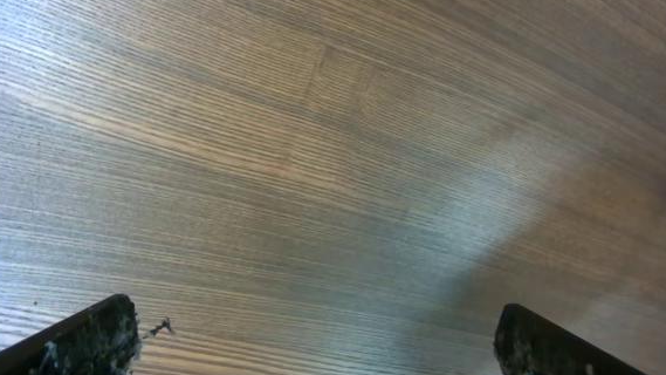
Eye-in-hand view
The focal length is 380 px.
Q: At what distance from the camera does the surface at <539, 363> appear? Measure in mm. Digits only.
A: 80
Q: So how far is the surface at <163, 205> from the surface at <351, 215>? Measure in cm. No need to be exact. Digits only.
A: 13
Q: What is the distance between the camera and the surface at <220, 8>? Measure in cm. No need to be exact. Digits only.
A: 23
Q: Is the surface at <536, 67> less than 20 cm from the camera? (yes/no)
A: no
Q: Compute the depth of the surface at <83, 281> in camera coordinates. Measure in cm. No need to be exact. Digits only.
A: 24
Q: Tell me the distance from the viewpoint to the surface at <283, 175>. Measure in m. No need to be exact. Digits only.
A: 0.26
